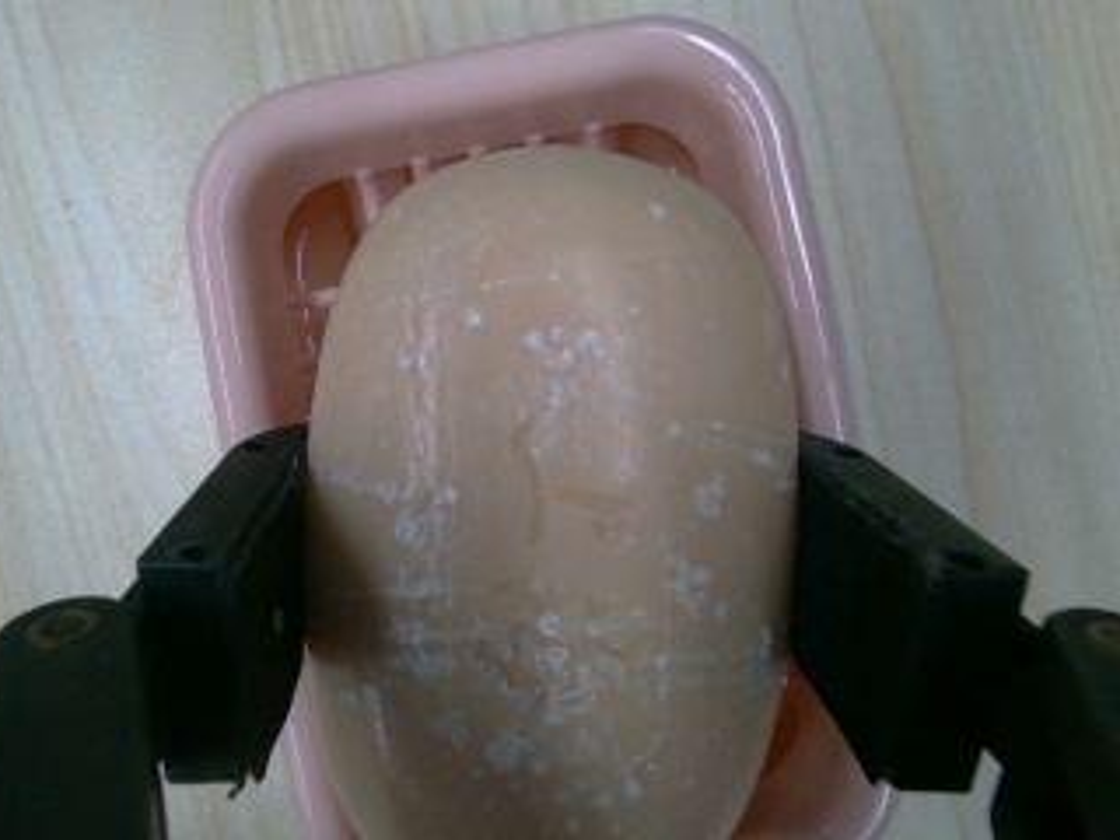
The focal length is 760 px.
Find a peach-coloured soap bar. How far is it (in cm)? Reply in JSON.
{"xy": [551, 505], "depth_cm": 7.4}
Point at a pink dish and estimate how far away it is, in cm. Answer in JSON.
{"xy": [642, 85], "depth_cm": 10.3}
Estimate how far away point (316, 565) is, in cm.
8.2
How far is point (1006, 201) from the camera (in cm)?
13.3
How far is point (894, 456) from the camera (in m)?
0.135
